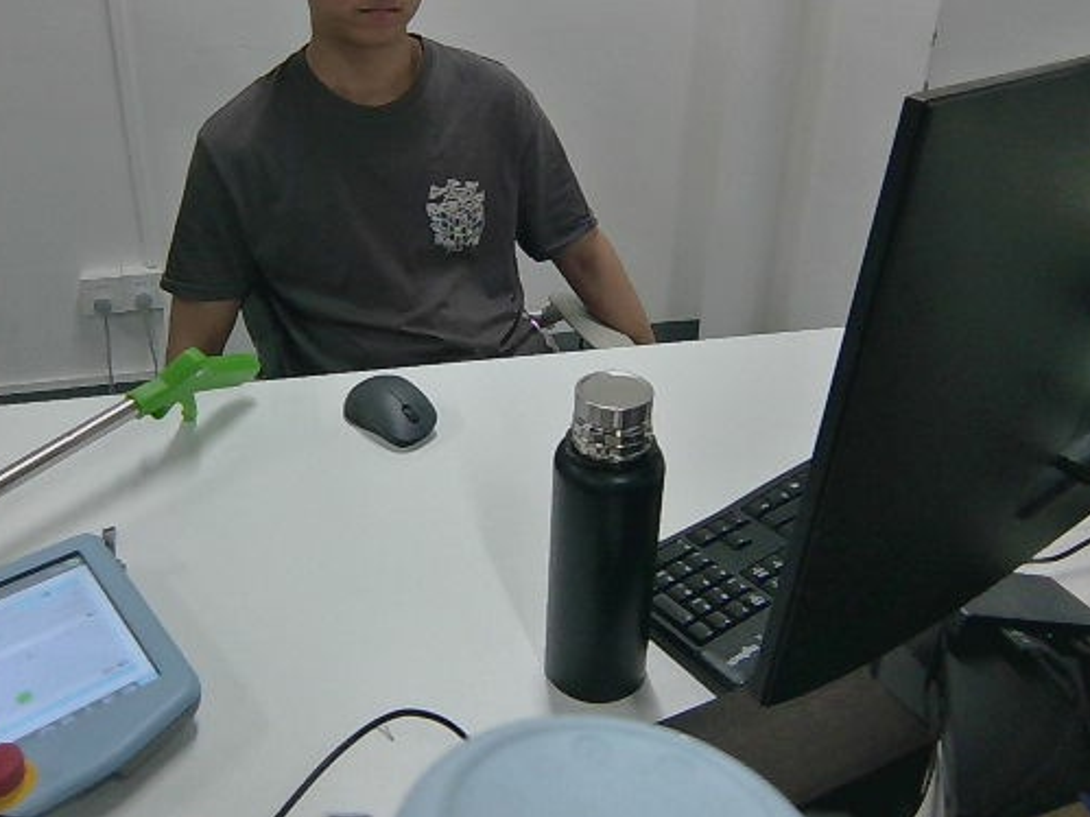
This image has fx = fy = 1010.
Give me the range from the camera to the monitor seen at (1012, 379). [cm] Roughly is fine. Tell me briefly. The depth of the monitor seen at (1012, 379) is 49 cm.
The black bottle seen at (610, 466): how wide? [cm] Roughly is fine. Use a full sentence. The span of the black bottle seen at (610, 466) from edge to edge is 7 cm.
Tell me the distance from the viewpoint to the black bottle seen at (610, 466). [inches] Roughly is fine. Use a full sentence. Looking through the camera, the black bottle seen at (610, 466) is about 24 in away.
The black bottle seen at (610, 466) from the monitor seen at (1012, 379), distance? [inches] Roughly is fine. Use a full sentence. Between the black bottle seen at (610, 466) and the monitor seen at (1012, 379), the distance is 9 in.
